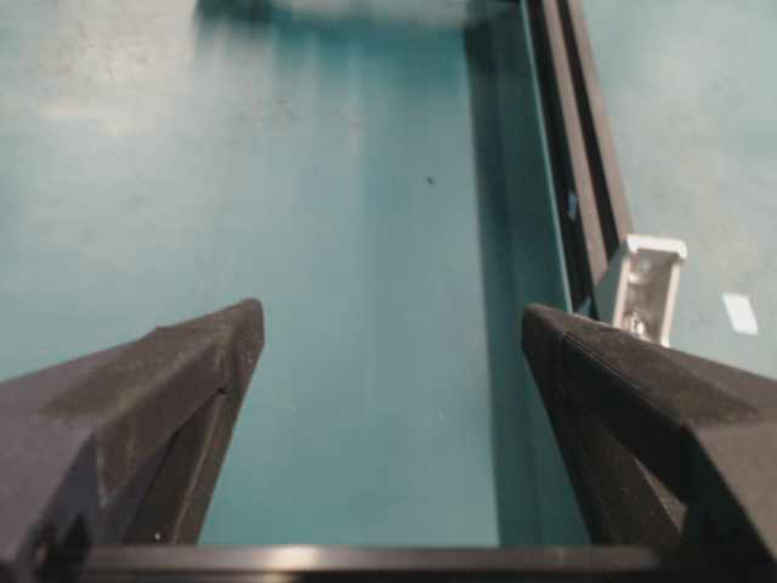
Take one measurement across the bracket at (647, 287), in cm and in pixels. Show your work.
Physical size: about 2.2 cm
Endpoints: (602, 278), (676, 293)
Size in pixels = sqrt((676 - 602)^2 + (293 - 278)^2) = 76 px
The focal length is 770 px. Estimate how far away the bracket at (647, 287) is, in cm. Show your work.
Depth = focal length * physical size / size in pixels = 770 * 2.2 / 76 = 22.3 cm
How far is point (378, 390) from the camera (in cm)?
26.1
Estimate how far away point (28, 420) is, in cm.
9.2
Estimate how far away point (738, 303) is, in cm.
31.1
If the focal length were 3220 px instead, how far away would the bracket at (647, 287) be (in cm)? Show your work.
Depth = focal length * physical size / size in pixels = 3220 * 2.2 / 76 = 93.2 cm
